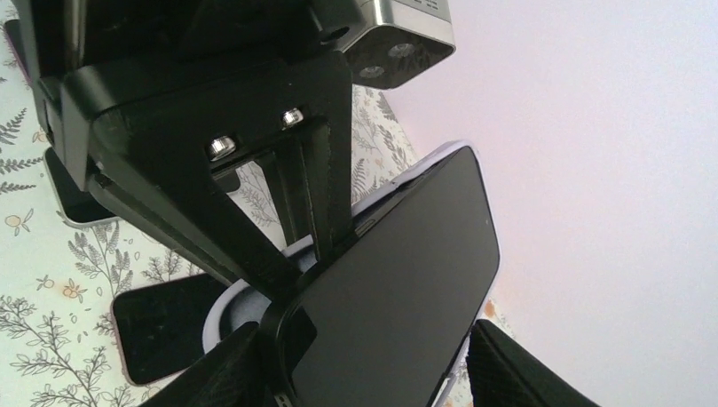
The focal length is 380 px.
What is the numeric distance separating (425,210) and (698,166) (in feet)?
1.352

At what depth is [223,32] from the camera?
0.079 meters

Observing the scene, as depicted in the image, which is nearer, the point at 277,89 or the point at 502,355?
the point at 502,355

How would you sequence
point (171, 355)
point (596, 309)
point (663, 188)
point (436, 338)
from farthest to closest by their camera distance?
point (596, 309) → point (663, 188) → point (171, 355) → point (436, 338)

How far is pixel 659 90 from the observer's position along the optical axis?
39.4cm

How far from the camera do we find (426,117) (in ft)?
1.938

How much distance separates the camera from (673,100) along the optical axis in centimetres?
39.0

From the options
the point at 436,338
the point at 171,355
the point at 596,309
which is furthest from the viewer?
the point at 596,309

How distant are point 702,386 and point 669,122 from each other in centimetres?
30.9

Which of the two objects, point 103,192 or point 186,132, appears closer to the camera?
point 186,132

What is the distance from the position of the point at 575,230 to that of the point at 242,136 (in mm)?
504

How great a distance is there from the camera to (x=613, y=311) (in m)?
0.477

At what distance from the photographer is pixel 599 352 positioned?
0.500 m

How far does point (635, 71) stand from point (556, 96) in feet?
0.264

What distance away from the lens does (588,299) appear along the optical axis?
1.620 ft

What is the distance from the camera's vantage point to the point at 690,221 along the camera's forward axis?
0.403 meters

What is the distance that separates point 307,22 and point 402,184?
0.232 feet

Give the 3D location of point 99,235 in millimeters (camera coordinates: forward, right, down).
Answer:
(301, -205, 25)

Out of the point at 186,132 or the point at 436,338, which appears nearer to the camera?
the point at 186,132

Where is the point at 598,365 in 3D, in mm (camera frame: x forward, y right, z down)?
(505, 325, 220)

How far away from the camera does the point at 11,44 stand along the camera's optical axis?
31.6cm

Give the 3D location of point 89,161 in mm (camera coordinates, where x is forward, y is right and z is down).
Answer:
(93, -66, -10)
